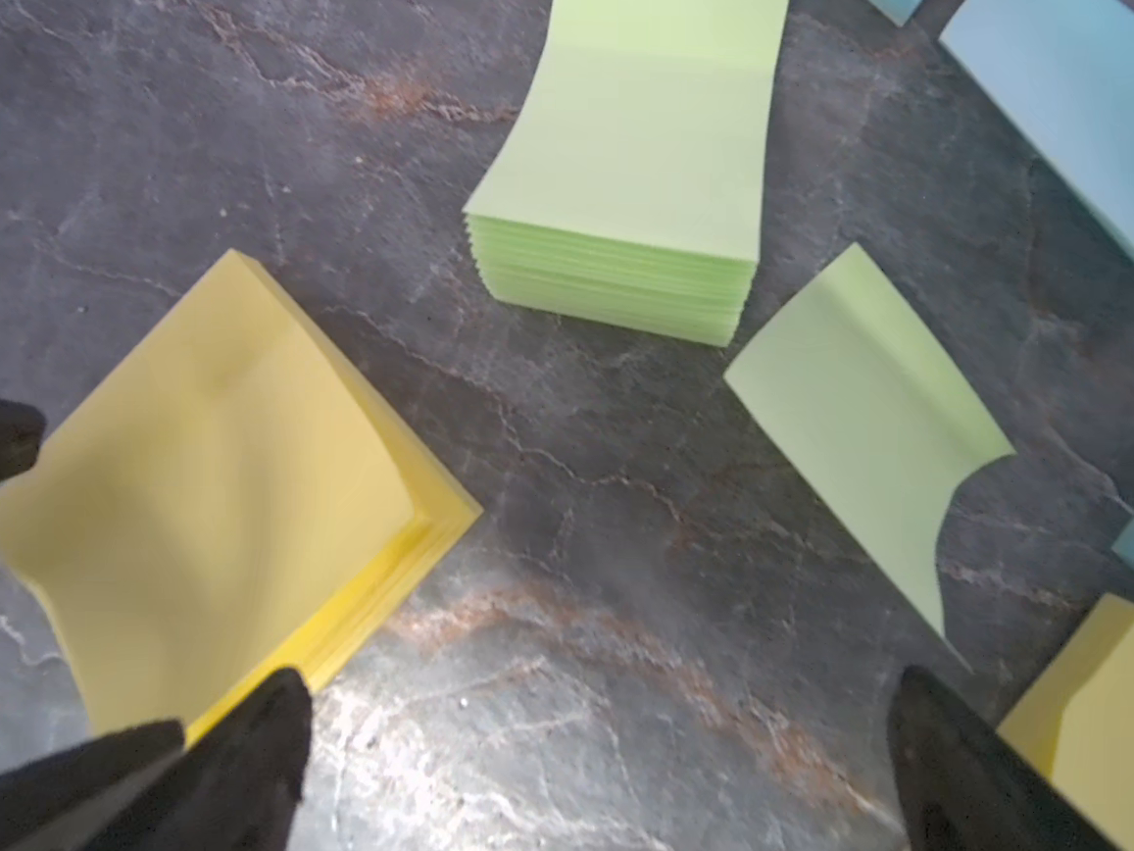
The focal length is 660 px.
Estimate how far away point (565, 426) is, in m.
0.15
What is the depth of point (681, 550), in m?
0.14
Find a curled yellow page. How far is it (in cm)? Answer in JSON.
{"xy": [1132, 726], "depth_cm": 12.2}
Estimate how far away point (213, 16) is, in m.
0.16
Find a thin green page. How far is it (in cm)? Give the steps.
Position in the image: (852, 387)
Edges: (825, 501), (966, 381)
Span in pixels = sqrt((966 - 825)^2 + (501 - 381)^2) = 185 px
True span ≈ 3.9 cm
Distance = focal length * true span / span in pixels = 660 * 3.9 / 185 = 13.9 cm
